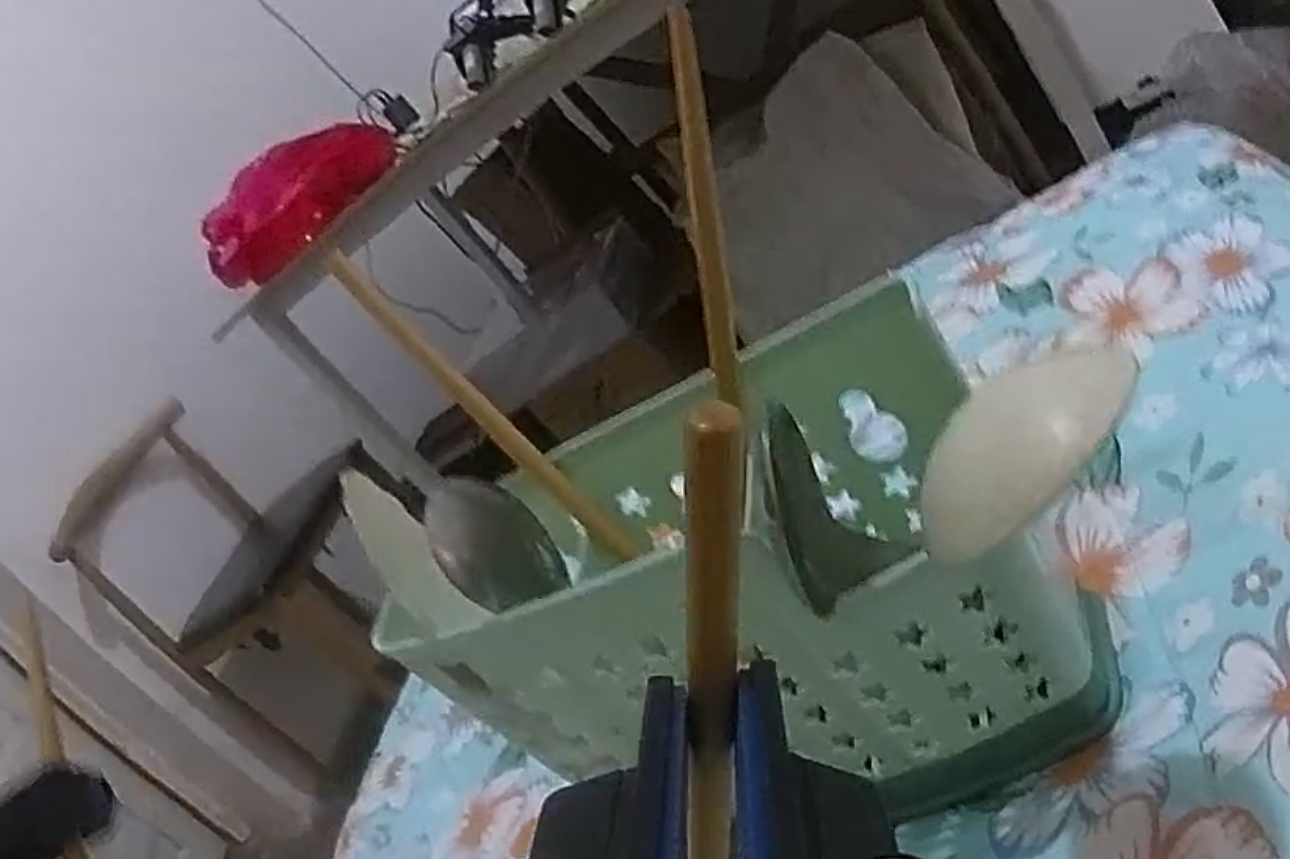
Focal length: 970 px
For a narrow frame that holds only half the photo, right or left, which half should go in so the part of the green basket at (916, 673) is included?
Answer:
right
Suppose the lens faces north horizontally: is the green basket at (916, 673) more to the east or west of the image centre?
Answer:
east
